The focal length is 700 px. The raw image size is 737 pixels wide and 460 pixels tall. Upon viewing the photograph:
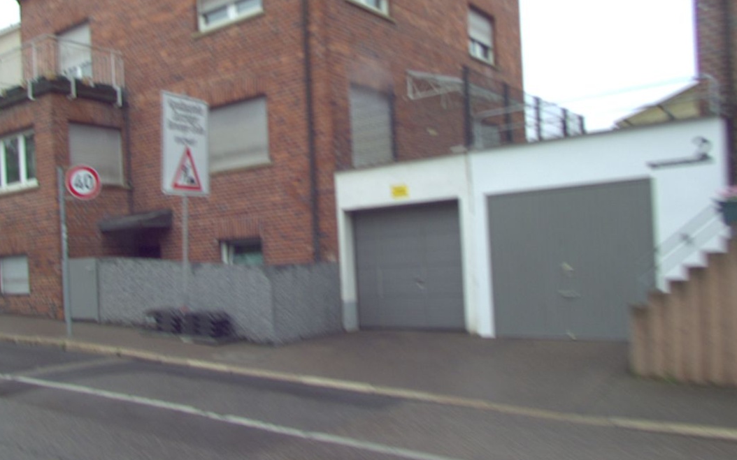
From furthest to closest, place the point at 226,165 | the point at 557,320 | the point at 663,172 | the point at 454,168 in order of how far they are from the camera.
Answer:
the point at 226,165, the point at 454,168, the point at 557,320, the point at 663,172

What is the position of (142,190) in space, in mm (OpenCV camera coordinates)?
(-5103, -871, 15259)

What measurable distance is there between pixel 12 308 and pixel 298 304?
761cm

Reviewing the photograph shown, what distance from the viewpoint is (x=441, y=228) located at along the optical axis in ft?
39.1

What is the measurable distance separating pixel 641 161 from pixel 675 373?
3203mm

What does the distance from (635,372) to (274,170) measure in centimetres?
735

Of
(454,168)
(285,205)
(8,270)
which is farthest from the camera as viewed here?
(8,270)

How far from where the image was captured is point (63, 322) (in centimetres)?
1346

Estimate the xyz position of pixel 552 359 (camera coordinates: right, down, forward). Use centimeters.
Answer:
(228, 160, 930)

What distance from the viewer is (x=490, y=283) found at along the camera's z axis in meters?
11.1

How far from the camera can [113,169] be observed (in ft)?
50.2

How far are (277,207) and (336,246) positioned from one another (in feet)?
4.90

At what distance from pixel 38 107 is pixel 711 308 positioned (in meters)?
12.7

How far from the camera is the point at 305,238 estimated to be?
42.2ft

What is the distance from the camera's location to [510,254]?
1097 cm

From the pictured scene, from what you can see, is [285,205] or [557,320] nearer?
[557,320]

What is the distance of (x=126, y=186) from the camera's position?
15398 mm

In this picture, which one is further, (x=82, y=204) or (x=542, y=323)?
(x=82, y=204)

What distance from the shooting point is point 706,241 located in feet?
31.8

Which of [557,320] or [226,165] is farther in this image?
[226,165]

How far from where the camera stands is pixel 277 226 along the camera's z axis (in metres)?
13.2

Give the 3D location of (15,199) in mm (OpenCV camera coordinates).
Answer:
(-7854, -676, 14555)

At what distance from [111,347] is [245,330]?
2.14m
